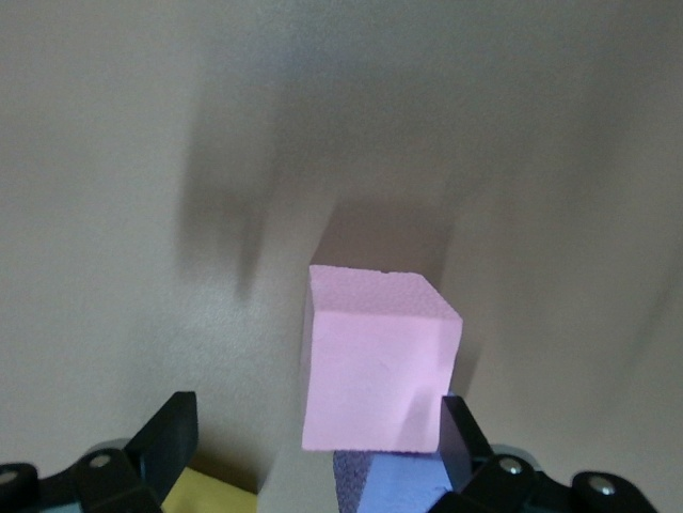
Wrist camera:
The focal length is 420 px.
> How far should the end effector advance along its axis to be level with the yellow block @ (197, 492)? In cm, please. Number only.
5.6
> the depth at the pink block @ (380, 331)? In cm, please. Number only.
16.4
> alignment move for the yellow block @ (197, 492)? In cm, please. Number only. Positive means right and down.
-7.1, +7.1
